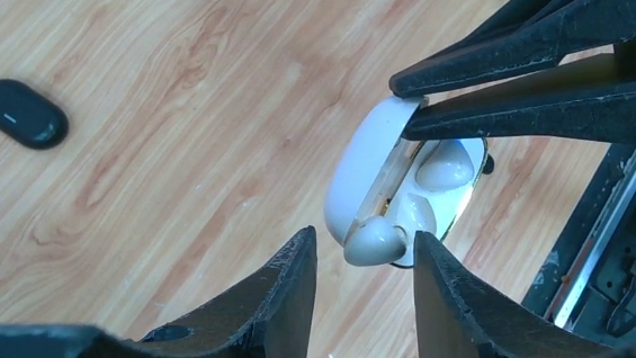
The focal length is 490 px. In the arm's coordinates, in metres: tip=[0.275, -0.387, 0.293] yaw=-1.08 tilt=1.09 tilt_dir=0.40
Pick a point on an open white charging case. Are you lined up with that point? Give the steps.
Open white charging case: pixel (360, 173)
Spot straight below the gripper: (364, 240)
Error right in the picture ≈ -0.004 m
Error up in the picture ≈ 0.019 m
Picture right, in the arm's axes = (cos(yaw), sin(yaw)) = (cos(-1.08), sin(-1.08)) = (0.471, -0.882)
Picture up, in the arm's axes = (-sin(yaw), cos(yaw)) = (0.882, 0.471)
Move = error right × picture right + error up × picture up = -0.004 × (0.471, -0.882) + 0.019 × (0.882, 0.471) = (0.015, 0.012) m
Target = tip + move = (0.275, -0.387) + (0.015, 0.012) = (0.290, -0.375) m
Length of the move = √(0.015² + 0.012²) = 0.019 m
Lined up (within 0.02 m)? 0.019 < 0.02, so yes
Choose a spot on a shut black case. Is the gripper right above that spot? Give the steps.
Shut black case: pixel (23, 113)
Spot straight below the gripper: (364, 240)
Error right in the picture ≈ -0.223 m
Error up in the picture ≈ 0.107 m
Picture right, in the arm's axes = (cos(yaw), sin(yaw)) = (cos(-1.08), sin(-1.08)) = (0.471, -0.882)
Picture up, in the arm's axes = (-sin(yaw), cos(yaw)) = (0.882, 0.471)
Move = error right × picture right + error up × picture up = -0.223 × (0.471, -0.882) + 0.107 × (0.882, 0.471) = (-0.011, 0.247) m
Target = tip + move = (0.275, -0.387) + (-0.011, 0.247) = (0.264, -0.140) m
Length of the move = √((-0.011)² + 0.247²) = 0.247 m
Lined up (within 0.02 m)? 0.247 ≥ 0.02, so no
